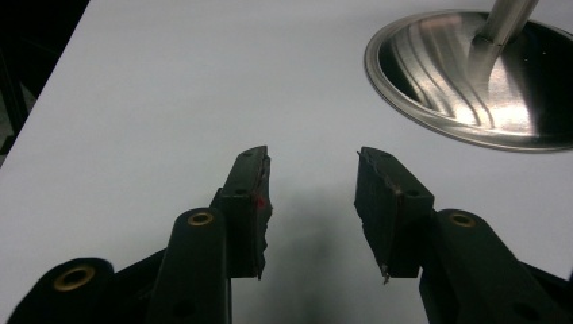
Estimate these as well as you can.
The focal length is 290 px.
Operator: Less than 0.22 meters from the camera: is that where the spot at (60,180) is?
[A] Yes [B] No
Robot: [A]
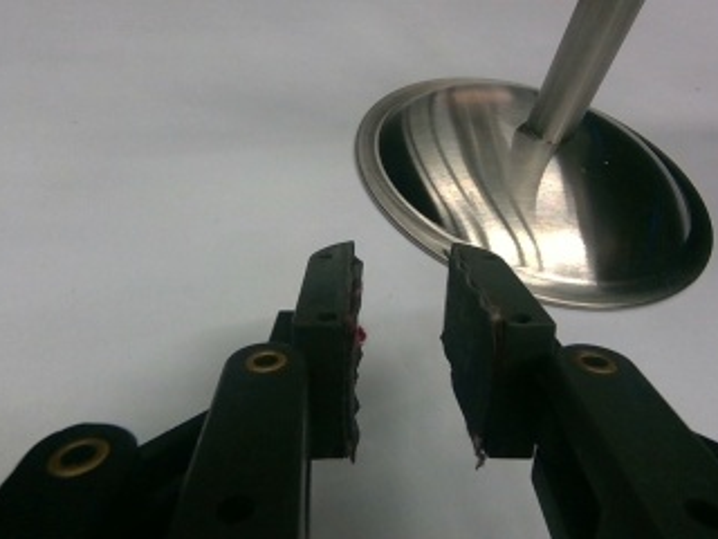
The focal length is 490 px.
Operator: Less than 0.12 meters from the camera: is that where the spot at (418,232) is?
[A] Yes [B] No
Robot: [B]
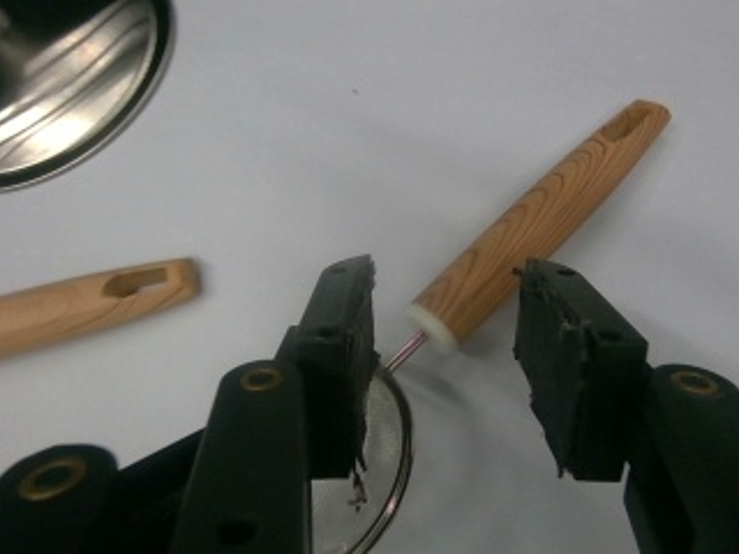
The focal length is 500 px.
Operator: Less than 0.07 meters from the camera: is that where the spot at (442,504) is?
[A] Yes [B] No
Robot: [B]
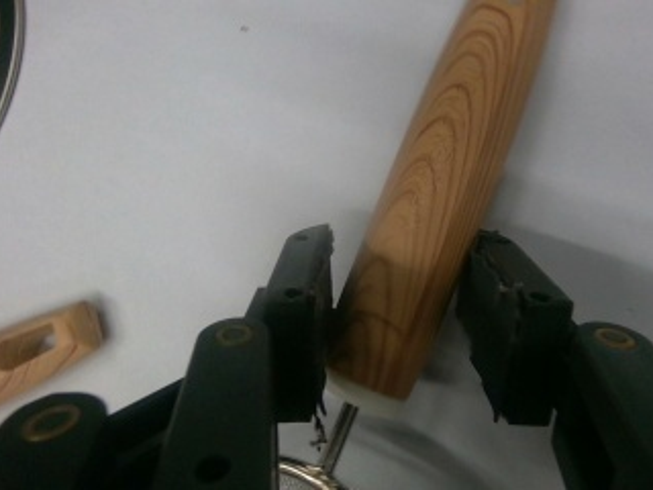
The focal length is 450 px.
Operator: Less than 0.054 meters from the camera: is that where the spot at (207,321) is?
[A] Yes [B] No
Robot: [B]
